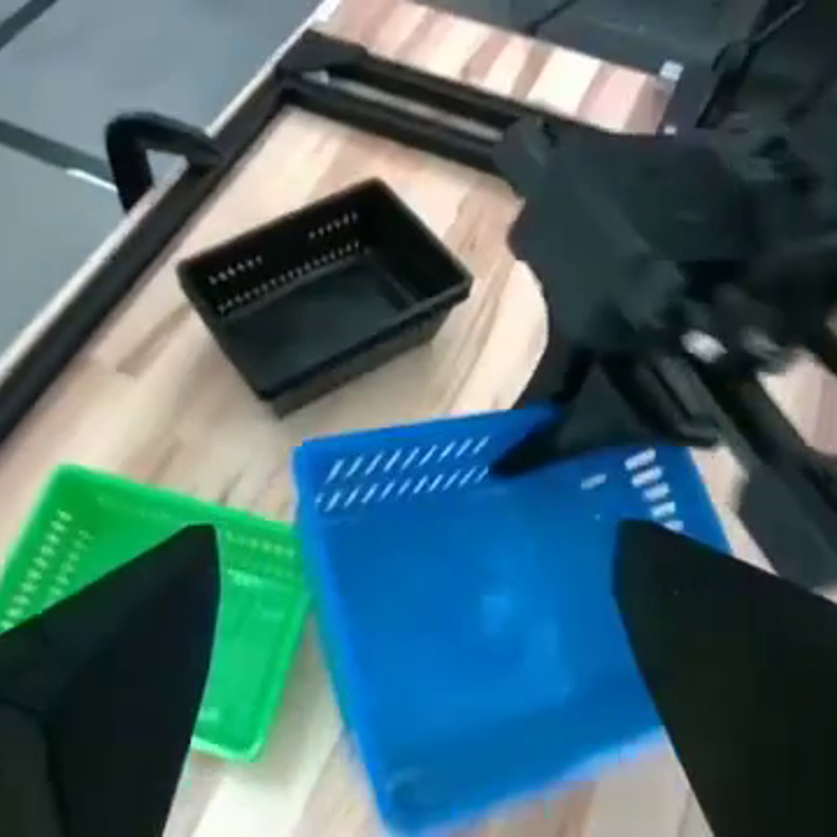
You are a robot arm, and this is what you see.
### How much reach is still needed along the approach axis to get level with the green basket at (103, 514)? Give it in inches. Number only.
11.4

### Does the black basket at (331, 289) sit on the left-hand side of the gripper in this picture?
Yes.

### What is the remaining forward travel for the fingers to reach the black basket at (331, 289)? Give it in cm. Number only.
44.1

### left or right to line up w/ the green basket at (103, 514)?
left

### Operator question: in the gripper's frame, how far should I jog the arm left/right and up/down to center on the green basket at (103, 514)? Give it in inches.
left by 5.9; down by 5.5

